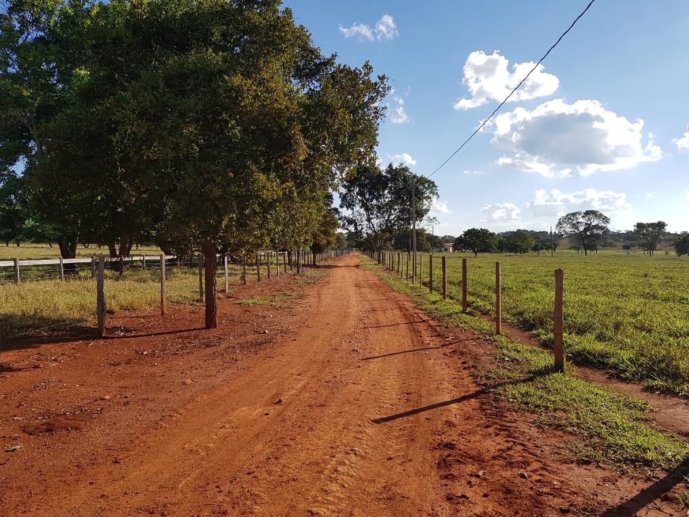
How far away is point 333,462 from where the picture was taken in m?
3.74

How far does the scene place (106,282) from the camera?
58.7 ft

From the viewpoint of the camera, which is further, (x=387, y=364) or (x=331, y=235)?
(x=331, y=235)

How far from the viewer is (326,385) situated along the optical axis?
5999 millimetres

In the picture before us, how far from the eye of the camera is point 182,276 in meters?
23.6

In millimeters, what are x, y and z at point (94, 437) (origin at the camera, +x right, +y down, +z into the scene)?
(-2770, 1986, 4324)

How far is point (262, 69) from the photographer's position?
9.20 m

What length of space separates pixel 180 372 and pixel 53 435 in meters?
2.34

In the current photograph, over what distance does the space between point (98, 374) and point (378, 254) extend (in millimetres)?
49629

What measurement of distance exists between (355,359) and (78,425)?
4.38 meters

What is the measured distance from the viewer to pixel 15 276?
1585cm

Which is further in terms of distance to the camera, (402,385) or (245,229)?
(245,229)

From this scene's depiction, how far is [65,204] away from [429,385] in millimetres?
9349

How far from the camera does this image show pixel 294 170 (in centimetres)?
981

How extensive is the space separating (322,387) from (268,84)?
6606 millimetres

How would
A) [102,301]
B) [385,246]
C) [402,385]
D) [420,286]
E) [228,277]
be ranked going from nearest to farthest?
[402,385], [102,301], [420,286], [228,277], [385,246]

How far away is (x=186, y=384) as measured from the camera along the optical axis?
609 centimetres

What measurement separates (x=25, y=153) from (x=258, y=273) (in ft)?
49.3

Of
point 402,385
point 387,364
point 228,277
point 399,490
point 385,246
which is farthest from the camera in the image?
point 385,246

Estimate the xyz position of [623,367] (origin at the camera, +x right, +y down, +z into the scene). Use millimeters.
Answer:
(4775, 1865, 6818)

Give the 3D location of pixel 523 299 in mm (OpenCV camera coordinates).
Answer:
(6430, 1488, 14230)

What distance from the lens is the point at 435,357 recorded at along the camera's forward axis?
298 inches

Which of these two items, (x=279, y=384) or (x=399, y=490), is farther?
(x=279, y=384)
